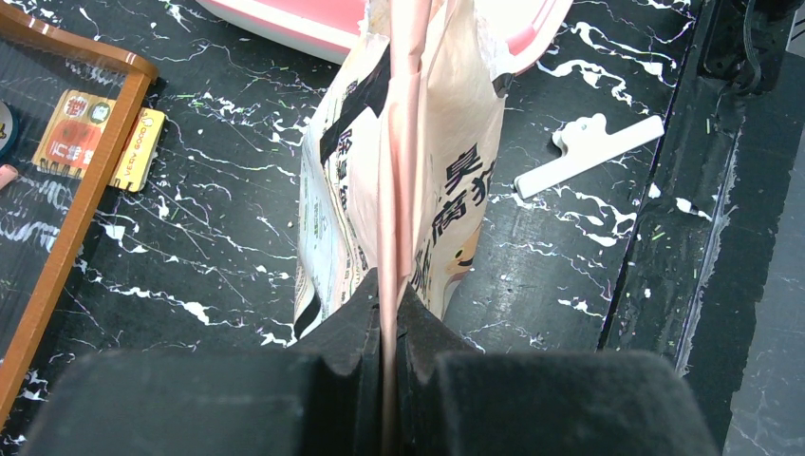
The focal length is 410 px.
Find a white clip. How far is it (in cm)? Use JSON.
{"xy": [588, 146], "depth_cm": 37.2}
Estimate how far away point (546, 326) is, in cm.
36.2
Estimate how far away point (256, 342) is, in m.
0.364
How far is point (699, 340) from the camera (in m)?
0.357
